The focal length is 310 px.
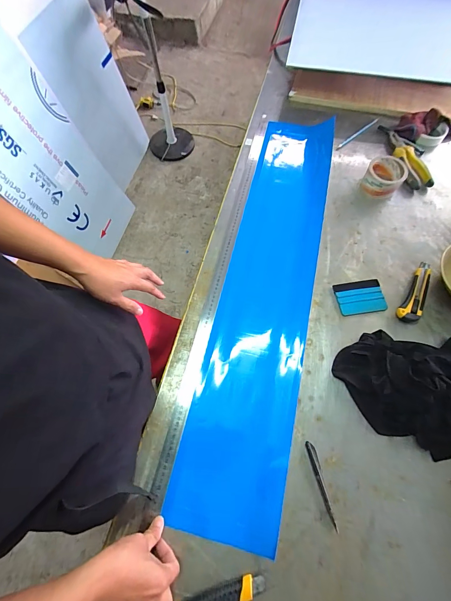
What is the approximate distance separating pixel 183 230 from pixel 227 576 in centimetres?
142.7

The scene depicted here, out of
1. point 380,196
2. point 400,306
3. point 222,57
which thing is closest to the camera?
point 400,306

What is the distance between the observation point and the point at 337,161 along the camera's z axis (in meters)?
0.801

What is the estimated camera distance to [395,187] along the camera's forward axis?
0.702m

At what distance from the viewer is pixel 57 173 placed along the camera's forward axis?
1.272 m

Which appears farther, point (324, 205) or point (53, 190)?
point (53, 190)

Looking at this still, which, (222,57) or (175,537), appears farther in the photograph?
(222,57)

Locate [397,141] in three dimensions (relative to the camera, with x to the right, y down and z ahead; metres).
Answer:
(0.450, -0.416, 0.798)

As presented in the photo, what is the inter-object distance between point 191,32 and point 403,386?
2715mm

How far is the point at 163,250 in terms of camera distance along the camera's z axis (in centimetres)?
158.5

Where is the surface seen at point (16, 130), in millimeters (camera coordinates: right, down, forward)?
(-752, -615, 1101)

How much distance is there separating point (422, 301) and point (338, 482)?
0.384 m

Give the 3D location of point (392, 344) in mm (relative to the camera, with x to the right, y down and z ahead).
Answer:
(315, 83, 575)

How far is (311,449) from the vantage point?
523 millimetres

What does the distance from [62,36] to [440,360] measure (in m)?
1.781

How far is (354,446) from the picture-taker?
52.9cm

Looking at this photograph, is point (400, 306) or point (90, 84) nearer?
point (400, 306)

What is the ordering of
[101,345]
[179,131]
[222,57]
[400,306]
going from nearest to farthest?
1. [101,345]
2. [400,306]
3. [179,131]
4. [222,57]

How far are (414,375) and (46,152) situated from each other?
4.729 ft

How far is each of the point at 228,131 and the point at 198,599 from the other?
2.108 meters

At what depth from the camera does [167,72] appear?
2.166m

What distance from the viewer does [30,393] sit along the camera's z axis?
10.65 inches

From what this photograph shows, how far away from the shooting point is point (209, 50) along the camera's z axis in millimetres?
2281
